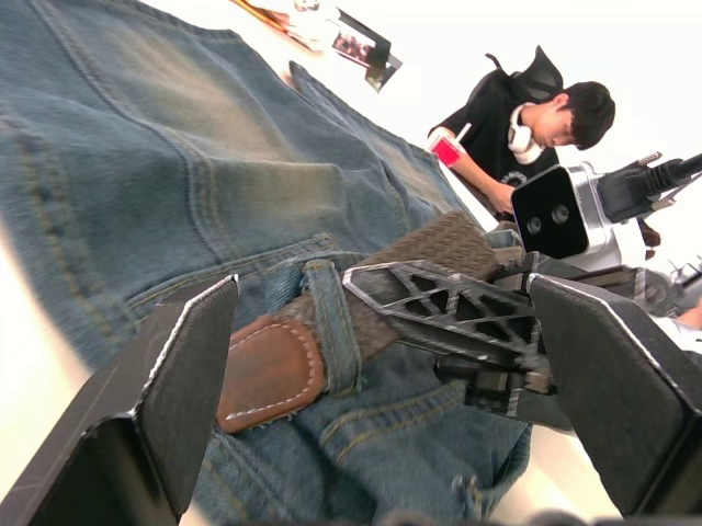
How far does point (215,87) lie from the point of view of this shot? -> 30.4cm
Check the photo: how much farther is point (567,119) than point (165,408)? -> 126.7cm
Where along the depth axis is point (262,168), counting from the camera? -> 24.8cm
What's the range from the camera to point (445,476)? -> 18.0cm
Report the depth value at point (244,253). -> 19.7cm
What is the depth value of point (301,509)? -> 13.3cm
